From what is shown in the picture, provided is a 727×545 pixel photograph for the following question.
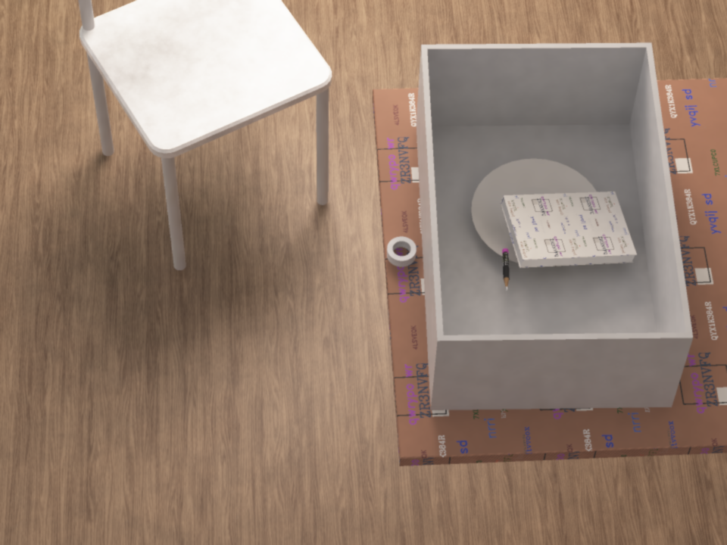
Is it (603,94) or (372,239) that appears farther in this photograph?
(372,239)

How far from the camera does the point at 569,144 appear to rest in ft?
11.327

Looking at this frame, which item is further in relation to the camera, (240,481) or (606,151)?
(240,481)

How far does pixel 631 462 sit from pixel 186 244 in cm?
114.6

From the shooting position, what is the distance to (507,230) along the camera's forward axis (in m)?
3.341

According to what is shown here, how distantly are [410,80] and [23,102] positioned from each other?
0.958m

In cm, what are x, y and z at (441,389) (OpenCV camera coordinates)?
(12.7, 19.0, 309.1)

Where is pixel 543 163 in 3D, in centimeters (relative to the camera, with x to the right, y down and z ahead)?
(32.1, -19.5, 340.3)

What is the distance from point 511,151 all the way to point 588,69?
21.1 cm

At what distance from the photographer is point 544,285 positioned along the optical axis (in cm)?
328.3

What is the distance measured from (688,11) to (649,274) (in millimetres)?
1757

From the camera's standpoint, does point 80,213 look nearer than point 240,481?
No

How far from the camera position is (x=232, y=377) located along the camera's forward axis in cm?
426.2

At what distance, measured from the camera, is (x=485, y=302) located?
3263 millimetres

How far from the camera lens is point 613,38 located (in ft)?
15.846

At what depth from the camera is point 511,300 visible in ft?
10.712

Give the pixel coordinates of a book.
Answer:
(567,229)

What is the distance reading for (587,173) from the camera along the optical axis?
3418 mm
